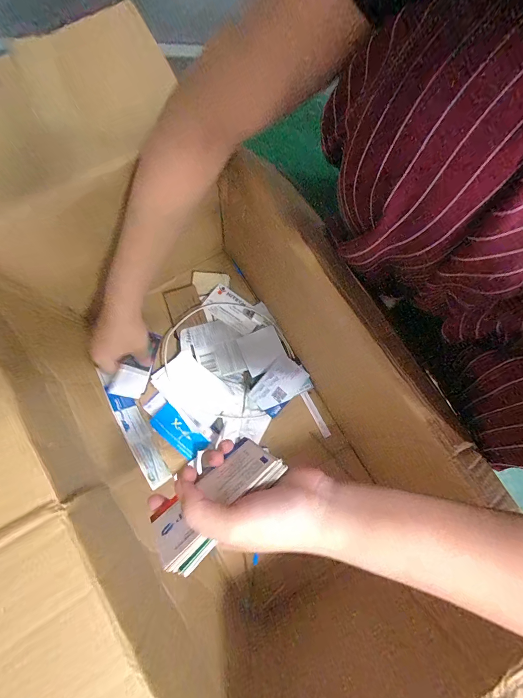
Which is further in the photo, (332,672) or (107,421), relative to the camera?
(107,421)

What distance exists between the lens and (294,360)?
0.494 m

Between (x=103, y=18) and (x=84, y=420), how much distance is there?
396 millimetres

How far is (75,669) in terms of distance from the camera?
0.701ft

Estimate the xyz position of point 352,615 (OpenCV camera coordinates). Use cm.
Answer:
(9.8, 28.7, 33.9)

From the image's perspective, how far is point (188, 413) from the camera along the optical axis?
460 mm

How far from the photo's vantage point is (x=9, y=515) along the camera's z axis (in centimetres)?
23.4

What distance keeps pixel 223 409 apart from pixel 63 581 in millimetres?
264

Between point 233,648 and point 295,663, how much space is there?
0.078m

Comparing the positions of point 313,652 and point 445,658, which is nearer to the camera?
point 445,658

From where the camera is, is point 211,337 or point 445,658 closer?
point 445,658

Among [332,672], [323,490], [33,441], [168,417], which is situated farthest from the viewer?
[168,417]

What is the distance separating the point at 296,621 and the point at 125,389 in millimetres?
344

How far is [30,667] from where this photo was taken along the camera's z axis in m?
0.212

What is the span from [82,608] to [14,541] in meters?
0.068

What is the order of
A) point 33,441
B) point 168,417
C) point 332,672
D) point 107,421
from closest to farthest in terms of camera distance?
1. point 33,441
2. point 332,672
3. point 107,421
4. point 168,417

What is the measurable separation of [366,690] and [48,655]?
0.255 meters

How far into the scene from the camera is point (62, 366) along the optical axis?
380 mm

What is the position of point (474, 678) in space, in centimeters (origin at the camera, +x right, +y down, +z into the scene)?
(16.1, 24.8, 23.7)

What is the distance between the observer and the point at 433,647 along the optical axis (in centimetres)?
27.4

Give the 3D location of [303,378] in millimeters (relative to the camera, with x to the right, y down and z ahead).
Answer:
(65, 45, 488)

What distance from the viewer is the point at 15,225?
29.3cm

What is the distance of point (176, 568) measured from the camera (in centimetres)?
18.2
